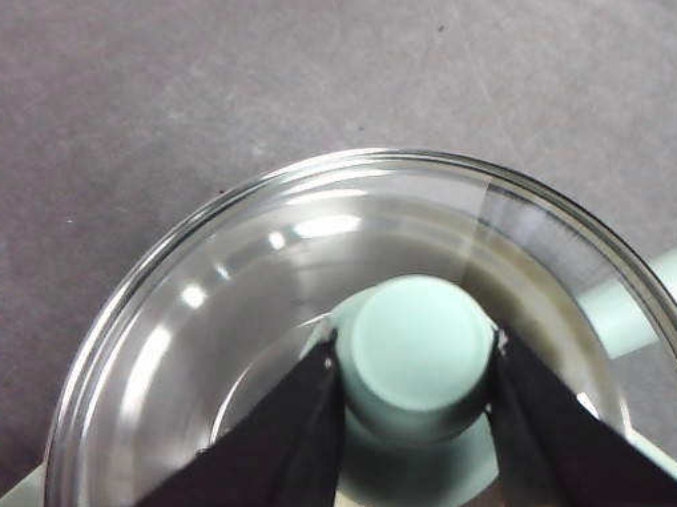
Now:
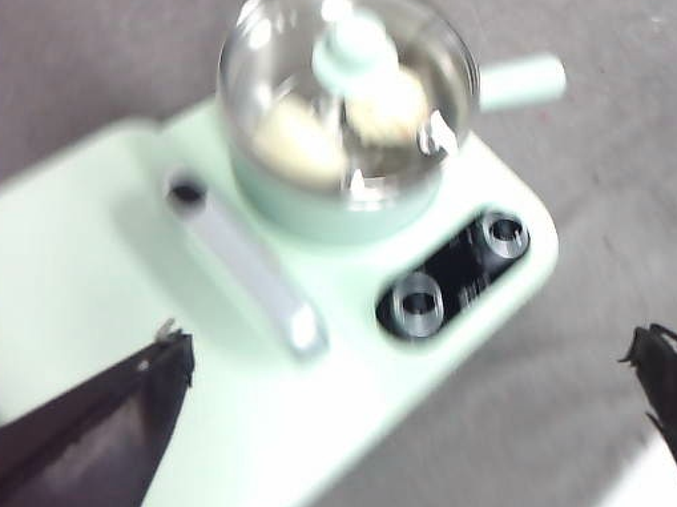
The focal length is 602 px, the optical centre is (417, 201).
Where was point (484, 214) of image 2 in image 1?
out of view
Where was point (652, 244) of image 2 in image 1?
out of view
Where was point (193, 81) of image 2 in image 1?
hidden
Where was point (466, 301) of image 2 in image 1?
out of view
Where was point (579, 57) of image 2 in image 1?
[670, 194]
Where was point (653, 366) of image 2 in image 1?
on the gripper
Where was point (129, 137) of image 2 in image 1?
out of view
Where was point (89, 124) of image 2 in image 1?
out of view
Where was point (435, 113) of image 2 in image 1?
hidden
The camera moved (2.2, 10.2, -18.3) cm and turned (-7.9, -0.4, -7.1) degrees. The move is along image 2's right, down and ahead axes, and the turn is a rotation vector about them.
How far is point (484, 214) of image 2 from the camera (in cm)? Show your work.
In image 1: out of view, so can't triangulate
Depth ≈ 43.7 cm
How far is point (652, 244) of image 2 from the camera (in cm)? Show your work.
In image 1: out of view, so can't triangulate
Depth ≈ 52.9 cm
